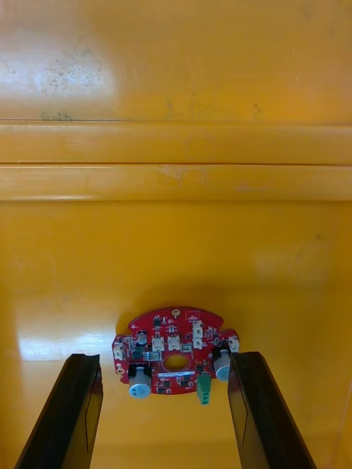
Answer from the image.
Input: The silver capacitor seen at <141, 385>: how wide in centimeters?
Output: My estimate is 1.5 cm.
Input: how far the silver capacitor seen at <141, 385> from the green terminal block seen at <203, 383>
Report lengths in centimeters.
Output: The distance is about 5.0 cm.
